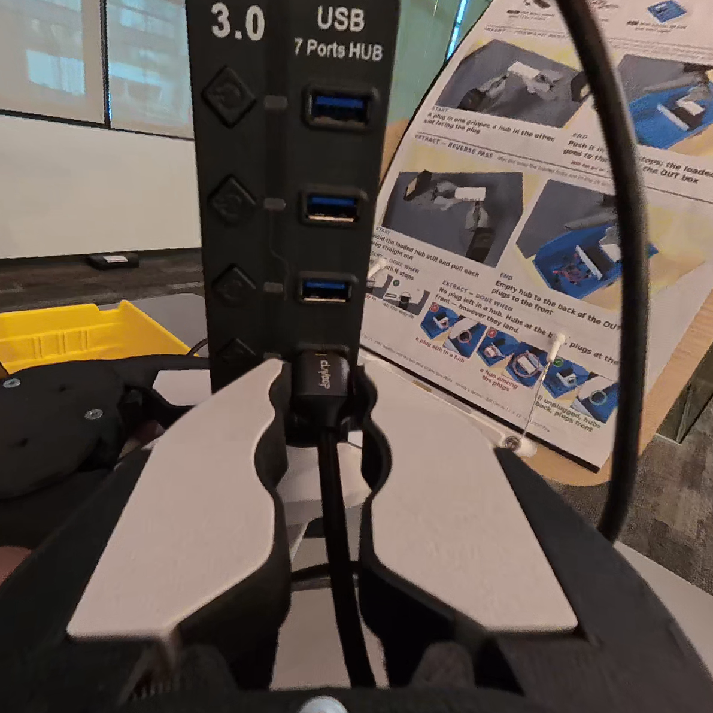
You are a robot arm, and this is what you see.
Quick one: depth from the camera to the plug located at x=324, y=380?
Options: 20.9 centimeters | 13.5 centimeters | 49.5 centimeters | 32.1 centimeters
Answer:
13.5 centimeters
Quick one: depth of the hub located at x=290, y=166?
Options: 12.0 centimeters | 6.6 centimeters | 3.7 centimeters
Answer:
12.0 centimeters
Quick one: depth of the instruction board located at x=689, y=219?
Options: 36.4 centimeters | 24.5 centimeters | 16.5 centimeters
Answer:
36.4 centimeters
